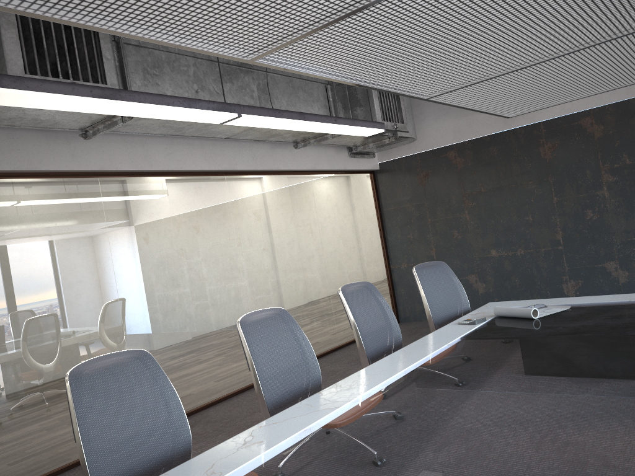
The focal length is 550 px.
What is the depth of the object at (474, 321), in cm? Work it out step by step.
Endpoints: (458, 323), (486, 320)
Actual size ≈ 19.8 cm
Size in the image = √((486 − 458)² + (323 − 320)²) = 28 px
Distance from the camera = focal length × actual size / size in the image = 550 × 19.8 / 28 = 388.9 cm
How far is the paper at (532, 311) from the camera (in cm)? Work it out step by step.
Endpoints: (493, 313), (569, 308)
Actual size ≈ 53.8 cm
Size in the image = √((569 − 493)² + (313 − 308)²) = 76 px
Distance from the camera = focal length × actual size / size in the image = 550 × 53.8 / 76 = 389.3 cm
